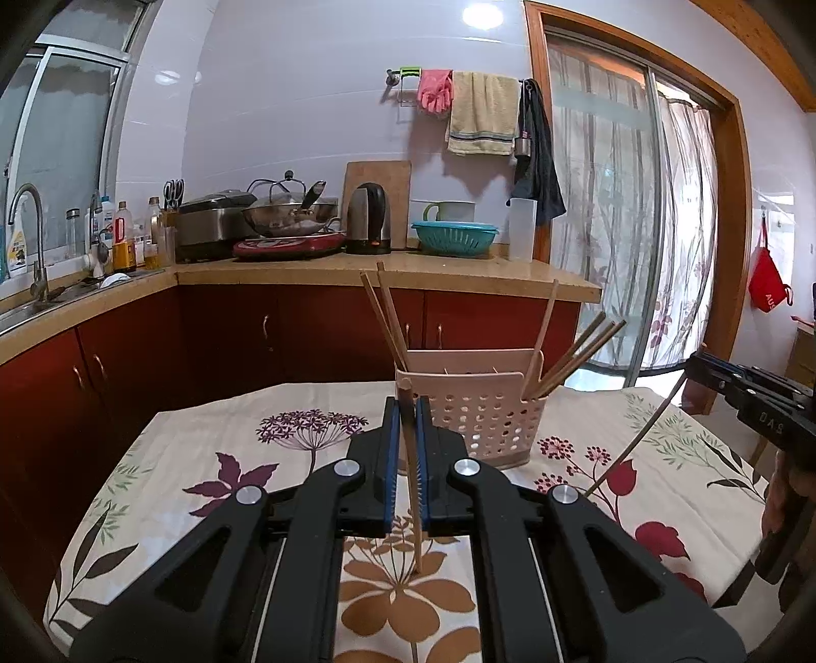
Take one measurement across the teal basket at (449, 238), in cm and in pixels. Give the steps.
True span ≈ 23.5 cm
Opposite edges: (418, 236), (492, 241)
Span in the image = √((492 − 418)² + (241 − 236)²) = 74 px
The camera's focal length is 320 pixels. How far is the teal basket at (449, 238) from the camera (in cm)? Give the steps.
Depth = focal length × true span ÷ span in the image = 320 × 23.5 ÷ 74 = 101.6 cm
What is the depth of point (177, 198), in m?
0.906
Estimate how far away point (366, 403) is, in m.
0.528
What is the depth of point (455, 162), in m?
1.084
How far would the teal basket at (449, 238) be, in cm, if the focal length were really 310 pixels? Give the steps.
Depth = focal length × true span ÷ span in the image = 310 × 23.5 ÷ 74 = 98.4 cm
